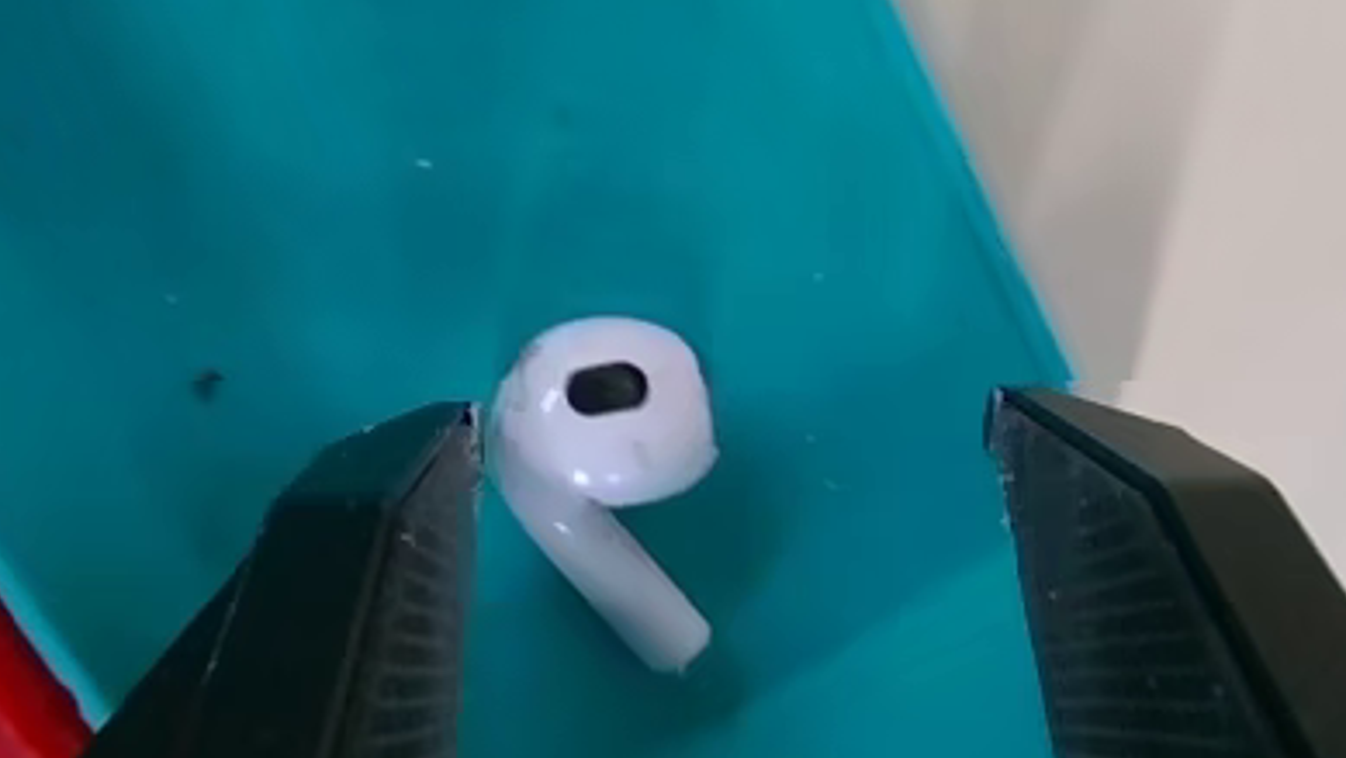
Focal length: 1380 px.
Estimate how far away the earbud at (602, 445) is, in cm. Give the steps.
Actual span ≈ 2.4 cm
Opposite edges: (596, 611), (607, 317)
Span in pixels = √((607 - 596)² + (611 - 317)²) = 294 px
Depth = focal length · actual span / span in pixels = 1380 · 2.4 / 294 = 11.3 cm
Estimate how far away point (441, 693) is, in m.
0.092
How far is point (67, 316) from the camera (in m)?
0.103
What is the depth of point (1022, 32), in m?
0.126
